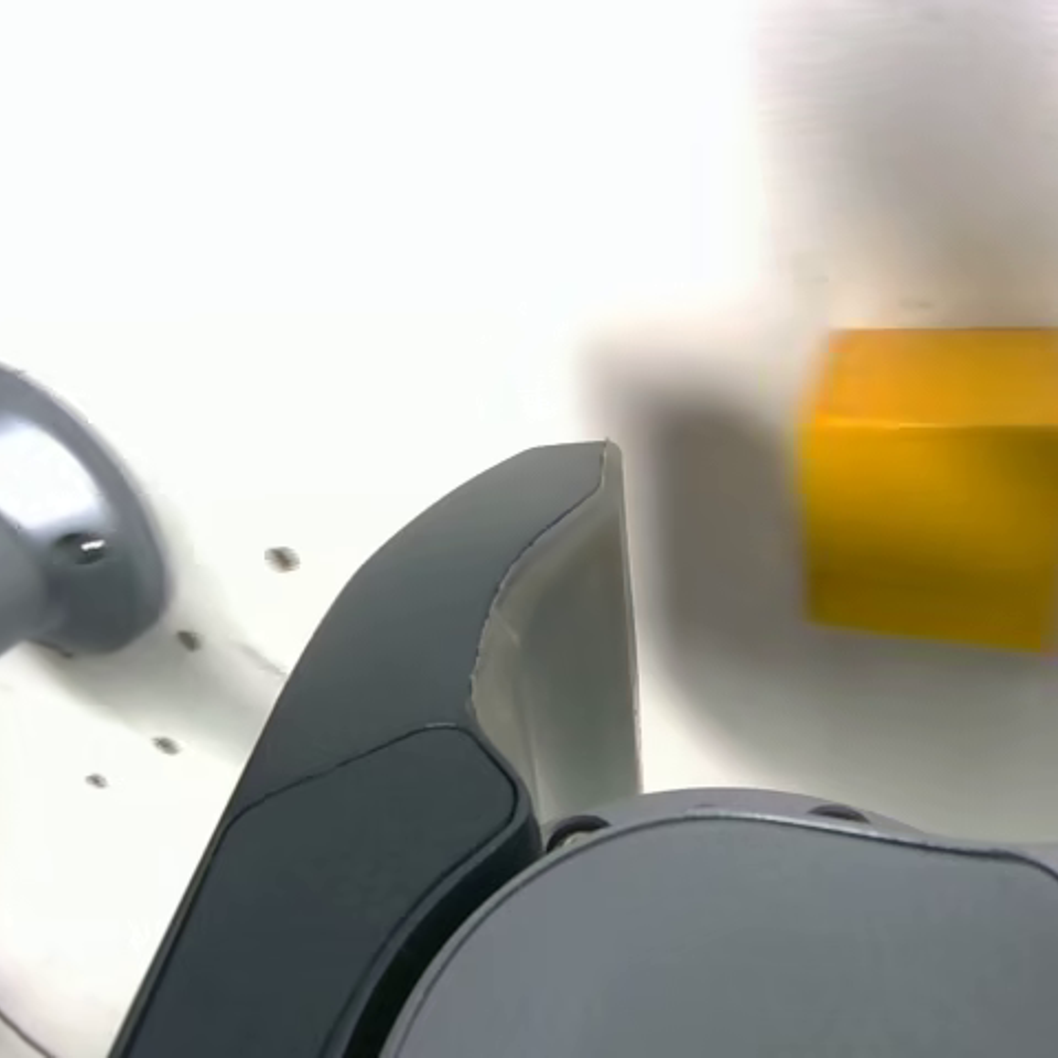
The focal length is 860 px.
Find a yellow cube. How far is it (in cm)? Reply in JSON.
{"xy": [948, 439], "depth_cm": 12.2}
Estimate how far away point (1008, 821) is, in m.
0.206
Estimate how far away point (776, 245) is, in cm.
15.6
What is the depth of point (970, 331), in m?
0.150
